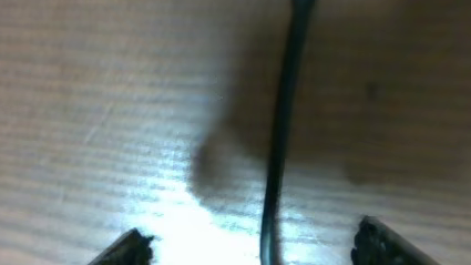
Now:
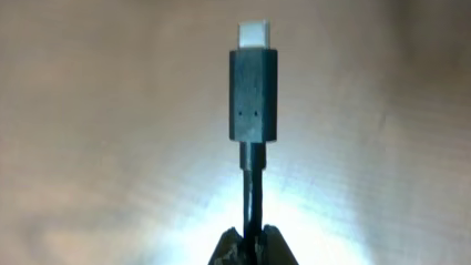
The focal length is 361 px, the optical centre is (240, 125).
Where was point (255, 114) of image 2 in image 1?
moved
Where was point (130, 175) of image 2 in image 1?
out of view
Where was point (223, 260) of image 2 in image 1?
on the gripper
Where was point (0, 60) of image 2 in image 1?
out of view
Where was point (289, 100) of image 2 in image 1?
[192, 70]
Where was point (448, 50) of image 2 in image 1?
out of view
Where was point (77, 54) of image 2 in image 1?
out of view
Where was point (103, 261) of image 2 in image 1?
out of view
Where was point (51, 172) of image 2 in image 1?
out of view
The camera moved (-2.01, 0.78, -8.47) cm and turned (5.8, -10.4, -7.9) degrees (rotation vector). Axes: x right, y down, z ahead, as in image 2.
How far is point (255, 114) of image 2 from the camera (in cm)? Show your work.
Same point in image 1: it moved, so can't triangulate
Depth ≈ 9.1 cm
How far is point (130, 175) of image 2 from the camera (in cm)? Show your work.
Same point in image 1: out of view, so can't triangulate
Depth ≈ 23.7 cm
